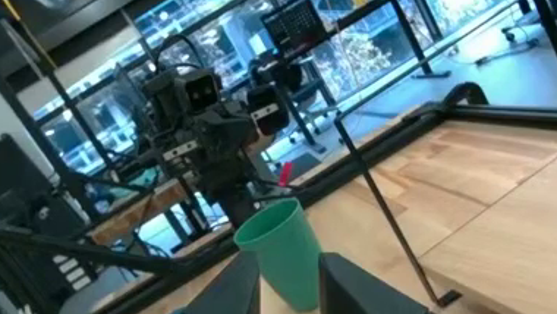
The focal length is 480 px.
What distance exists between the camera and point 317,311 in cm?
47.8

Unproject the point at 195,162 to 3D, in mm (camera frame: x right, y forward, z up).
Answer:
(-104, 592, -7)

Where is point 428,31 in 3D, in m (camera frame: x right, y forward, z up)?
(1.342, 4.431, 1.117)

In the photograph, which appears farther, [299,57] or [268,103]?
[299,57]

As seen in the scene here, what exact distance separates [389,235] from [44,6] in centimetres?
426.2

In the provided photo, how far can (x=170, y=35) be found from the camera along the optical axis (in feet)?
13.678

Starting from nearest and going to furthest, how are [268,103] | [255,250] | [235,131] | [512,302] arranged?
[512,302]
[255,250]
[235,131]
[268,103]

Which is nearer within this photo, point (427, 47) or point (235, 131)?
point (235, 131)

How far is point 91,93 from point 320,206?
3.887 meters

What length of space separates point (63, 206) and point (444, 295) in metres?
1.955

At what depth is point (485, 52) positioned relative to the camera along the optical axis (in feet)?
14.563

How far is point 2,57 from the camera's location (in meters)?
3.912

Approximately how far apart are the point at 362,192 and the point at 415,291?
293mm

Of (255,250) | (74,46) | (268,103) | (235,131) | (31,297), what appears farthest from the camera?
(74,46)

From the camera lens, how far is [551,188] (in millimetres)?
382

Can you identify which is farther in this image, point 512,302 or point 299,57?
point 299,57

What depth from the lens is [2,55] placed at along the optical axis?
3.932 metres

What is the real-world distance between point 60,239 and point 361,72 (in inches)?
154.95

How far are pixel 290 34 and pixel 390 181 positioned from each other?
12.334ft

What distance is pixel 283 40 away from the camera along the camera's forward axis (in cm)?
428.8

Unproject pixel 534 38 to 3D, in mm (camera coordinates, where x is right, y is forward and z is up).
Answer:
(2084, 4055, 956)

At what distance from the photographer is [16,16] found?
3950 mm

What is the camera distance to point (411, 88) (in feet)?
14.813
